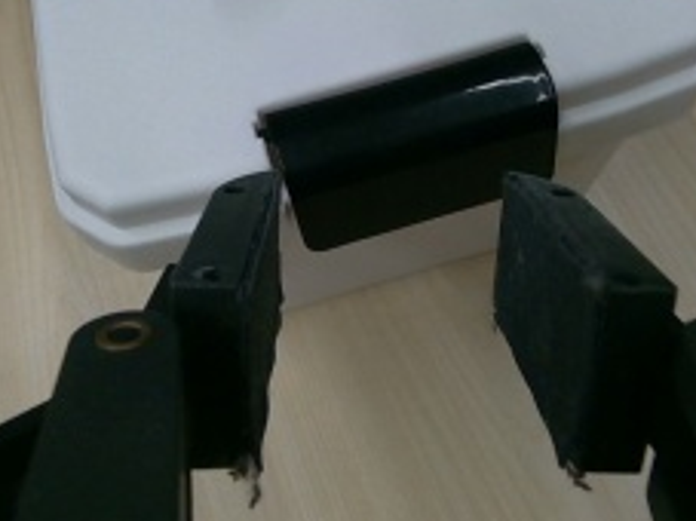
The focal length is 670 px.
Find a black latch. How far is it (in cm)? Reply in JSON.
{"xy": [393, 151], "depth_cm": 15.6}
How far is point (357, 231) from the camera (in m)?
0.169
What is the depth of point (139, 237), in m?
0.162
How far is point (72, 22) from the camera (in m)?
0.175
